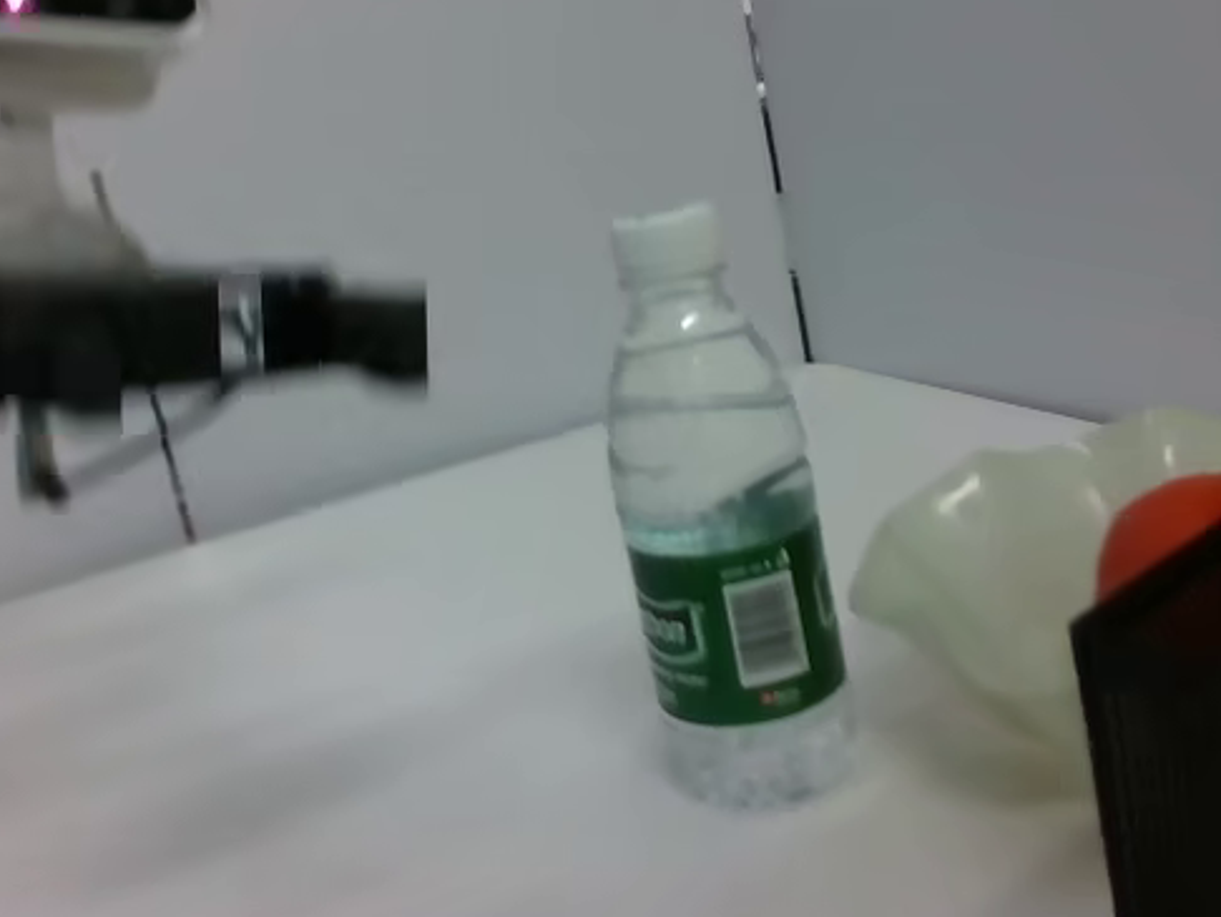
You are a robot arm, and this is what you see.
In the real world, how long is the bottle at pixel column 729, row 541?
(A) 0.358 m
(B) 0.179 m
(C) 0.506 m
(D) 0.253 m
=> B
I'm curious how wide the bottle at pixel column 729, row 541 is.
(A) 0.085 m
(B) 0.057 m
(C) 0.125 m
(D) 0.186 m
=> B
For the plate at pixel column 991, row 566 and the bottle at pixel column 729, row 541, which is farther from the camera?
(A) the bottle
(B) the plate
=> B
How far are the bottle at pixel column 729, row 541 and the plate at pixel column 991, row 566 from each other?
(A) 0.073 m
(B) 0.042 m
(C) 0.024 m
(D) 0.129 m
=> D
